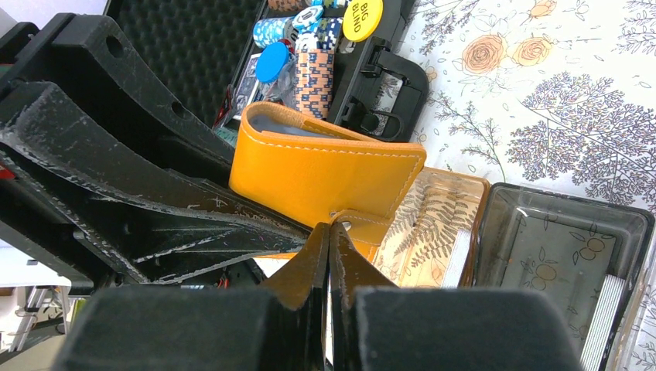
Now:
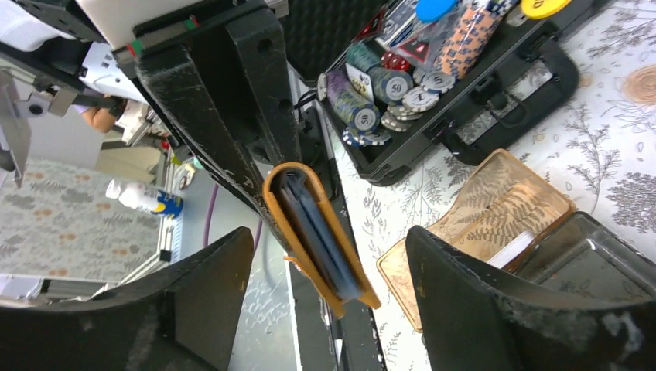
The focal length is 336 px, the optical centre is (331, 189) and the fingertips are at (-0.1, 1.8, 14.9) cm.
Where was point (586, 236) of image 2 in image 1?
[514, 205]
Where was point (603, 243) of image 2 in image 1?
[531, 204]
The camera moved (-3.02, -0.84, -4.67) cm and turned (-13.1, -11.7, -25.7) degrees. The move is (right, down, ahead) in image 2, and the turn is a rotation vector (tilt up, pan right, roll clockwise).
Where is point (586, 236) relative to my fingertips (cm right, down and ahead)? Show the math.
Same point in image 1: (514, 205)
Lens distortion: small, but the shift is too small to rely on once the turn is undone
Depth ≈ 27.1 cm
Right of the camera ≈ 20.9 cm
Down from the camera ≈ 3.8 cm
Offset = (right, down, depth) − fingertips = (20.9, 3.8, 27.1) − (-0.1, 1.8, 14.9) = (21.0, 2.0, 12.2) cm
If I closed now, would that point be between the fingertips? no
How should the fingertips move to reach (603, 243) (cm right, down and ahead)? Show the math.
Same point in image 1: (531, 204)
Lens distortion: small, but the shift is too small to rely on once the turn is undone
Depth ≈ 26.1 cm
Right of the camera ≈ 21.5 cm
Down from the camera ≈ 4.2 cm
Offset = (right, down, depth) − fingertips = (21.5, 4.2, 26.1) − (-0.1, 1.8, 14.9) = (21.6, 2.4, 11.2) cm
If I closed now, would that point be between the fingertips? no
